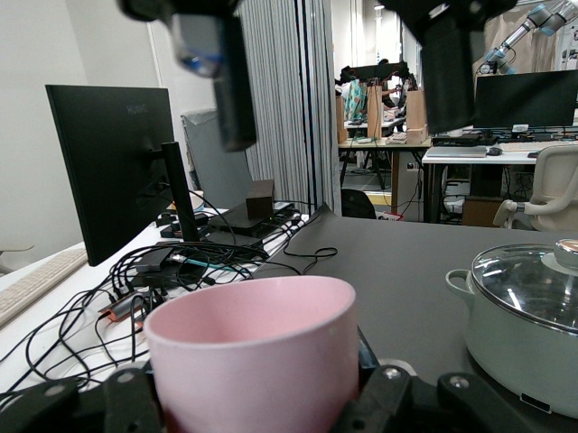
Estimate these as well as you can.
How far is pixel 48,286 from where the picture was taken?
Roughly 89 centimetres.
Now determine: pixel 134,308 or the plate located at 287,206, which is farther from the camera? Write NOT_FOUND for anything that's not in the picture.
NOT_FOUND
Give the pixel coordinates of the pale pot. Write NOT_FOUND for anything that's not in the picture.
528,333
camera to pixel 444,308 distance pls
Roughly 67 centimetres.
